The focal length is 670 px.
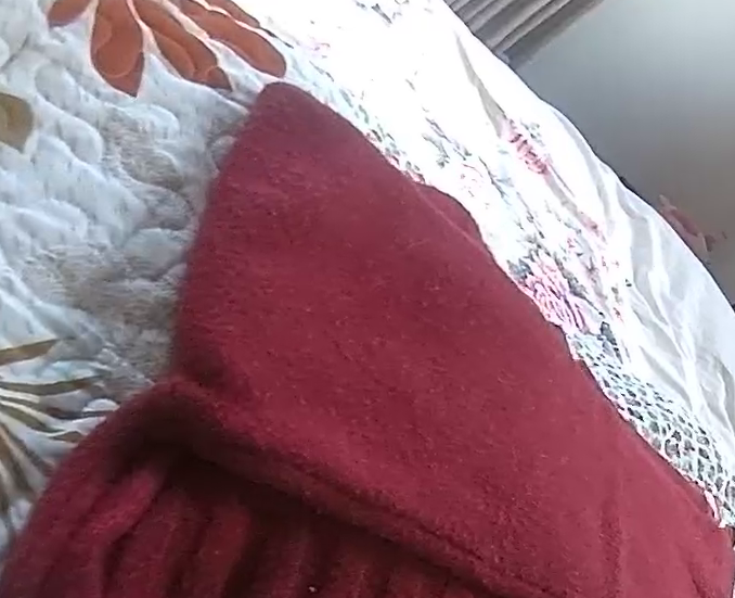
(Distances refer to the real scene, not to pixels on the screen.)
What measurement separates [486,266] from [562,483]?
0.377ft

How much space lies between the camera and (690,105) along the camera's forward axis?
1775mm

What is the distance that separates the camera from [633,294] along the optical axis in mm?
1093

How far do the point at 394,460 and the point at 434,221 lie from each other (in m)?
0.137

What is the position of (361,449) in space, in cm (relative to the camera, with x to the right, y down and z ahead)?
(-0.2, 5.4, 23.4)

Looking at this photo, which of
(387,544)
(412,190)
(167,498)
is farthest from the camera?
(412,190)

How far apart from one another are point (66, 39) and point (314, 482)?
7.87 inches

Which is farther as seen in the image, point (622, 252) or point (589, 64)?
point (589, 64)

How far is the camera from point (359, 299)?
0.905ft

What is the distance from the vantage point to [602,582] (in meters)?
0.285

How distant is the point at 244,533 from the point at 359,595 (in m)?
0.045

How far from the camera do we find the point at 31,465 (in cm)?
17.4

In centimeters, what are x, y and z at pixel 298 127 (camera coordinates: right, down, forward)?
(-3.1, -8.2, 30.6)

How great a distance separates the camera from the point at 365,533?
0.711 feet

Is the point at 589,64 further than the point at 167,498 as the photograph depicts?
Yes

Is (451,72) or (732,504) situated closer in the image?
(732,504)

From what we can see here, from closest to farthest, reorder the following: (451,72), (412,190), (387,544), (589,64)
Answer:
(387,544) → (412,190) → (451,72) → (589,64)

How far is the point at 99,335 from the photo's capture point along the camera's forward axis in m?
0.212

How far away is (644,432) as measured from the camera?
21.82 inches

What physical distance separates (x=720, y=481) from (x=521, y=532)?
438mm

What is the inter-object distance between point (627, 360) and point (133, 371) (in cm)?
86.6

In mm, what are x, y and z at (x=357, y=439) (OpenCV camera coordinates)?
(-4, 50, 236)

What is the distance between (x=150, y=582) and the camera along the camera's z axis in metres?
0.167
